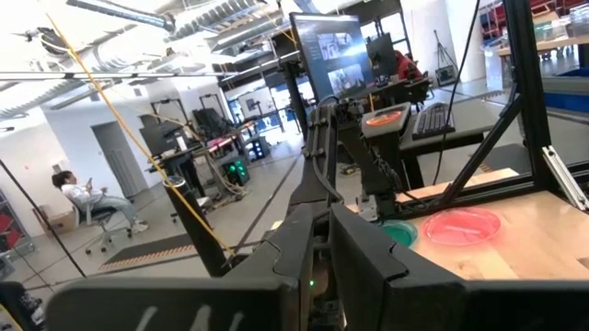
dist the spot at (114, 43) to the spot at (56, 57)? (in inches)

The distance is about 31.5 inches.

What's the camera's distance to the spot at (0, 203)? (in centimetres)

Approximately 517.5 centimetres.

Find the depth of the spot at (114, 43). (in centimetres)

Around 449.1 centimetres.

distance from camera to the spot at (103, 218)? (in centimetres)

I'd say 463.9 centimetres.

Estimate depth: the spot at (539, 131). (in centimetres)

About 65.3 centimetres.

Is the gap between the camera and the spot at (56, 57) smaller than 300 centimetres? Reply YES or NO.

NO

